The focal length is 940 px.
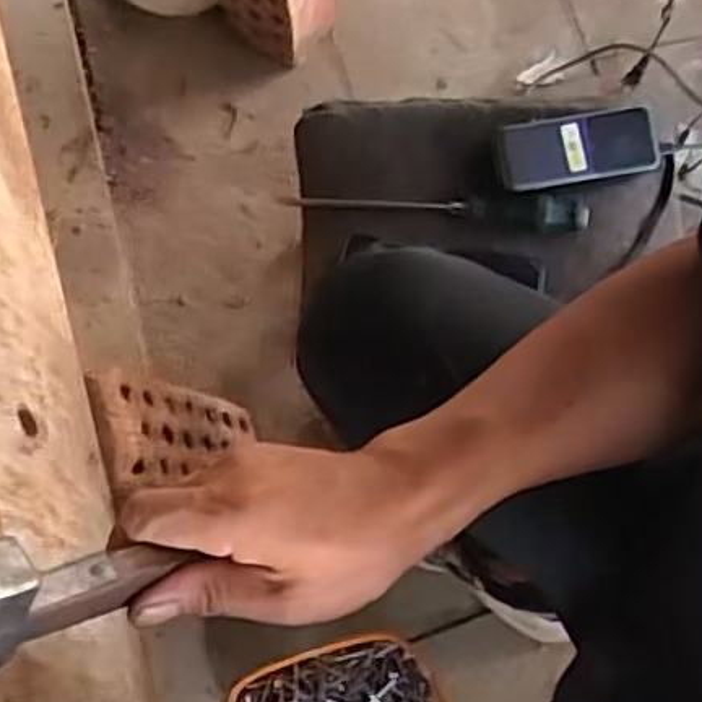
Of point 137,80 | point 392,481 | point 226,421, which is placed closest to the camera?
point 392,481

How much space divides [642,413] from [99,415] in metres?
0.461

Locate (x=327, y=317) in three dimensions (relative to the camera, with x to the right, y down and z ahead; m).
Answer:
(-0.013, -0.019, 0.543)

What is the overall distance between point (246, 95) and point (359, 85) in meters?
0.139

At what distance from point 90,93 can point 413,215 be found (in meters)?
0.536

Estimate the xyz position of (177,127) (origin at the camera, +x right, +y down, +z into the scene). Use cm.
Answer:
(-20.3, -26.3, 111.9)

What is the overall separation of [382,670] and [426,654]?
413mm

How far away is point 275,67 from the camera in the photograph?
1.132 m

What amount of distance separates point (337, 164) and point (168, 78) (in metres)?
0.424

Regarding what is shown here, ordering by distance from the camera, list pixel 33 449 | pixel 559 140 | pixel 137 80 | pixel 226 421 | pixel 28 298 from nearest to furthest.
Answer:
1. pixel 33 449
2. pixel 28 298
3. pixel 559 140
4. pixel 226 421
5. pixel 137 80

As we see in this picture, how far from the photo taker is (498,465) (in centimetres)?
43.4

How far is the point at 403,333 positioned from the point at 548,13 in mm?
739

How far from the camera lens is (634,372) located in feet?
1.461

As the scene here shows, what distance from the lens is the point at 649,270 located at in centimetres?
46.6

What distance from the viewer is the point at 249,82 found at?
113.7cm

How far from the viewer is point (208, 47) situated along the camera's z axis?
1.148 metres

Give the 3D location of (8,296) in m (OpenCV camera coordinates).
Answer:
(-0.187, -0.030, 0.525)

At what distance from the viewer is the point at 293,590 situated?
392 mm

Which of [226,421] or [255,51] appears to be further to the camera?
[255,51]

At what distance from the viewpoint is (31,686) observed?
1.346ft

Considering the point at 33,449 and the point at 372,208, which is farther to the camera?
the point at 372,208

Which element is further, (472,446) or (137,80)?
(137,80)

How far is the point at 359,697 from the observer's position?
1.695ft
